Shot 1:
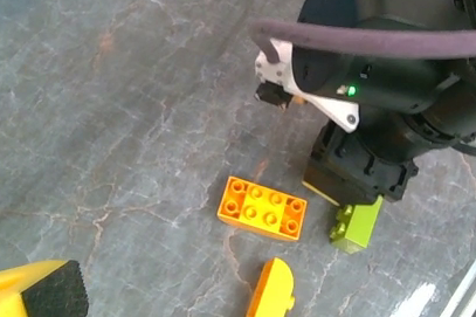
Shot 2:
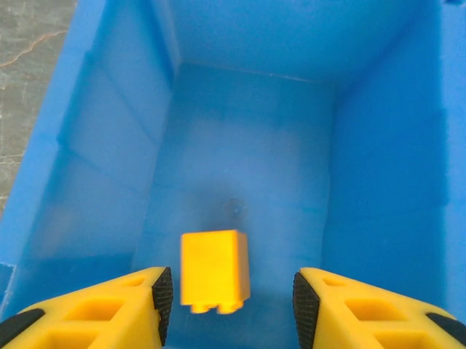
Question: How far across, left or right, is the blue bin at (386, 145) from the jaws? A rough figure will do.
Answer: 3 inches to the right

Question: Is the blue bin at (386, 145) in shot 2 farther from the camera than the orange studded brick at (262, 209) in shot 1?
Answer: No

